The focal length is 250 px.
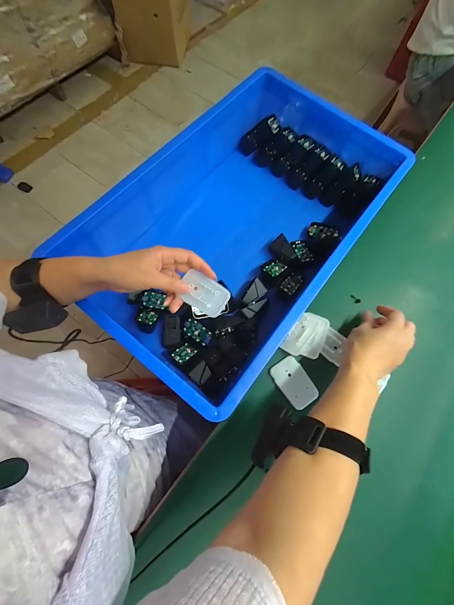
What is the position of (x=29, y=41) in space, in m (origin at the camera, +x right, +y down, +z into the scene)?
(-0.852, -1.126, 1.095)

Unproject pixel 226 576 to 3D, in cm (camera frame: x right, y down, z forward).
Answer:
(0.0, 18.7, 17.3)

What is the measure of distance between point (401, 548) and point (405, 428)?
5.68 inches

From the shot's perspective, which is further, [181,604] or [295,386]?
[295,386]

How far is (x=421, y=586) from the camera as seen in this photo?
0.302 metres

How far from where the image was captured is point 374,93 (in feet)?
4.686

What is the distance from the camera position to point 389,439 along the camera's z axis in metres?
0.383

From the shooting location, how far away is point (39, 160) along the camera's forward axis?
1.264 metres

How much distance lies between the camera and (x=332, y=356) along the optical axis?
383 mm

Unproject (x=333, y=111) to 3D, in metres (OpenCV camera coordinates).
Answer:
(0.219, -0.391, 0.521)

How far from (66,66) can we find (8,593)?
1883mm

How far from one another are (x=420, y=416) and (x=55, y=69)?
1.902m

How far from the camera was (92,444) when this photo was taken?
8.81 inches

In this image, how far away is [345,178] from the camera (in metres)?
0.556

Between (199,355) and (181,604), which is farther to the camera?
(199,355)

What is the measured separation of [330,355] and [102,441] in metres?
0.313

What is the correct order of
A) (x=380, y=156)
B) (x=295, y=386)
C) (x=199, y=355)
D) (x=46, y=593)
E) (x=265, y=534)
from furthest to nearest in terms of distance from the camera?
(x=380, y=156), (x=199, y=355), (x=295, y=386), (x=265, y=534), (x=46, y=593)

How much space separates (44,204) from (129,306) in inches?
45.29

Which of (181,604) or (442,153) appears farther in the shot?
(442,153)

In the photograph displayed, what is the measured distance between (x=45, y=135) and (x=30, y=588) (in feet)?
5.619

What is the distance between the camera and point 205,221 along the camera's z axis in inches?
25.41

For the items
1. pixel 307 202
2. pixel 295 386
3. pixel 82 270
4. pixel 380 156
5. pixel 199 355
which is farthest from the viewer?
pixel 307 202

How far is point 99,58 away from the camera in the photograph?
133.8 centimetres
